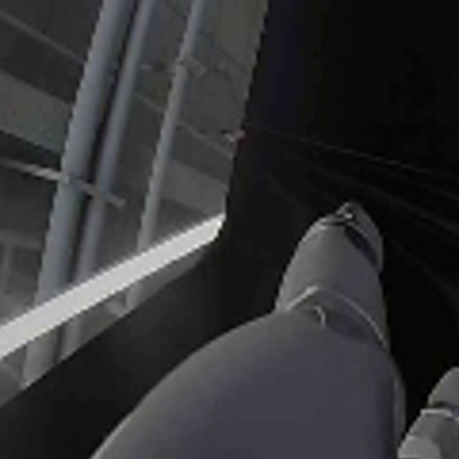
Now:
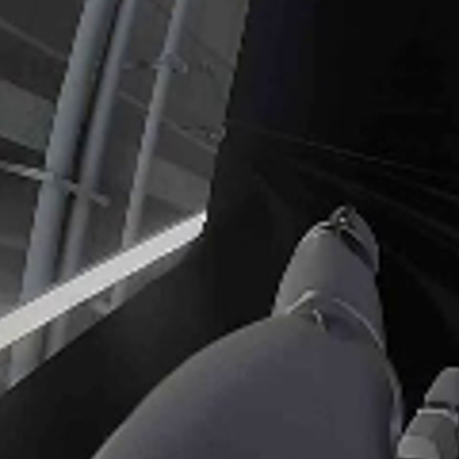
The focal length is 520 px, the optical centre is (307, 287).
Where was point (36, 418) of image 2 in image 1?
[50, 419]
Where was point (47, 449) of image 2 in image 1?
[61, 451]
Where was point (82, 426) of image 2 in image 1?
[96, 428]
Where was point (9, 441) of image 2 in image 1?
[22, 442]
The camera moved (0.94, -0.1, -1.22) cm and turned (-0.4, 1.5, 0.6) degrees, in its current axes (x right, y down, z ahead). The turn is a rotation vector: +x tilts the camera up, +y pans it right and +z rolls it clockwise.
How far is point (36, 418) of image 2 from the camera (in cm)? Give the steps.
Match in image 1: (50, 419)
Lens distortion: too large to triangulate
Estimated depth ≈ 96.7 cm
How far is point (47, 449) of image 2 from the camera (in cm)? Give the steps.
Match in image 1: (61, 451)
Lens distortion: too large to triangulate
Estimated depth ≈ 91.1 cm
